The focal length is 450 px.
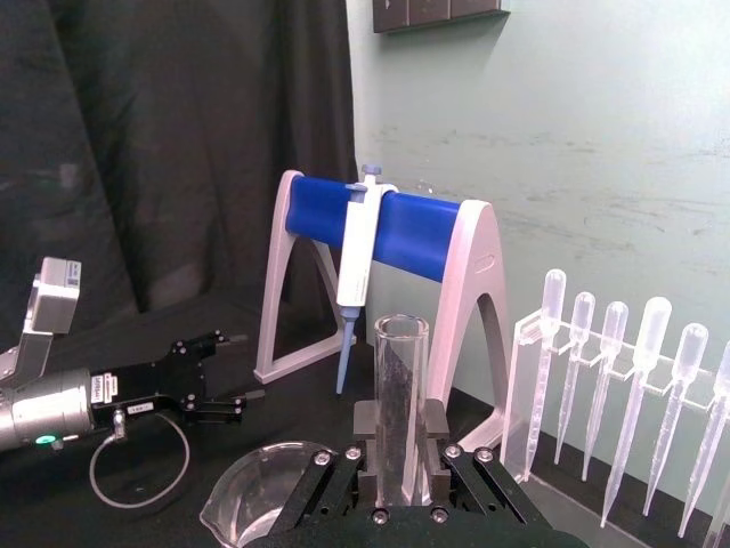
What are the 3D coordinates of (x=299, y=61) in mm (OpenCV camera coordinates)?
(-121, -399, 835)

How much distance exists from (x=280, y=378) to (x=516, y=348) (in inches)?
14.41

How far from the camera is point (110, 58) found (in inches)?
26.80

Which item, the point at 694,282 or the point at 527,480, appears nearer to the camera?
the point at 527,480

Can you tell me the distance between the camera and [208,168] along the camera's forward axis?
2.694ft

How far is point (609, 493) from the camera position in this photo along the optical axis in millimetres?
344

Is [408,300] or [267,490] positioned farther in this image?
[408,300]

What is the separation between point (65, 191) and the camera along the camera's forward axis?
68.2 centimetres

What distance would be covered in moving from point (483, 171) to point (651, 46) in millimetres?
298

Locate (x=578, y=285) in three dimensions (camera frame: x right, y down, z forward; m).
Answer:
(0.354, 0.018, 0.739)

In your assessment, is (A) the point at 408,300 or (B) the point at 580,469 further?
(A) the point at 408,300

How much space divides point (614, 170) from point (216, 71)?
0.668 metres

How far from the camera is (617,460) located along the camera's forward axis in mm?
332

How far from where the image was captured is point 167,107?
751 millimetres

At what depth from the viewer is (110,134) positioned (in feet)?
2.324

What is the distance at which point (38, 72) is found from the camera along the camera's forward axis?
2.033ft

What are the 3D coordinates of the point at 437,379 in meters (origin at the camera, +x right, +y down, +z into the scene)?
(0.063, 0.090, 0.387)

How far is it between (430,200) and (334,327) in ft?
1.331

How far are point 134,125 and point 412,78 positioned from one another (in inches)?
19.44

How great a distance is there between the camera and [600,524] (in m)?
0.388

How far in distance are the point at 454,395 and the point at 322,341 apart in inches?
8.74

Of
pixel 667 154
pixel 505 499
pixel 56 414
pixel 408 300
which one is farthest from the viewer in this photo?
pixel 408 300

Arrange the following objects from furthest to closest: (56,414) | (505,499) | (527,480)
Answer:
(527,480) > (56,414) > (505,499)
